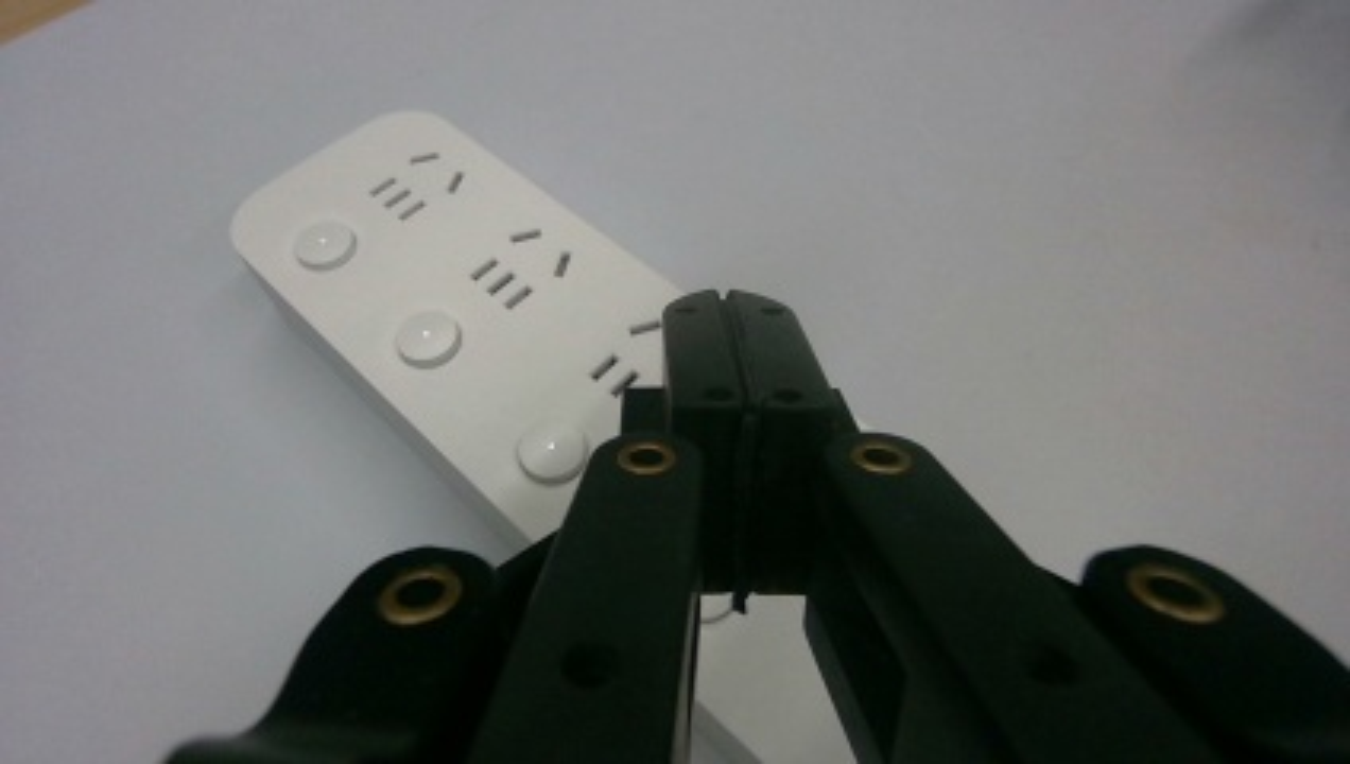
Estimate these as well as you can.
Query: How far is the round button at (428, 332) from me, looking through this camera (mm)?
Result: Around 160 millimeters.
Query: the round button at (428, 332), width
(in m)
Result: Somewhere near 0.015 meters.
